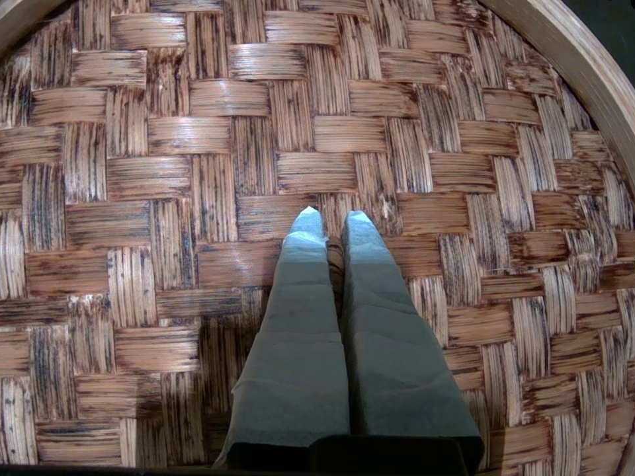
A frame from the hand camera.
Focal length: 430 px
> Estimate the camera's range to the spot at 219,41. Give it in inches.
Close to 5.1 inches.
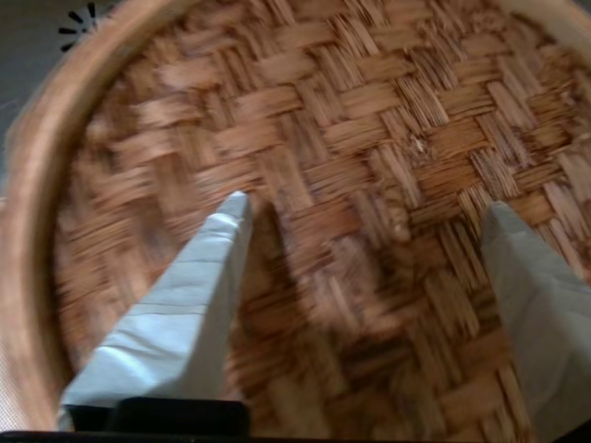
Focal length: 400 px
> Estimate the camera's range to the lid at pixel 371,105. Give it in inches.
Close to 6.2 inches.
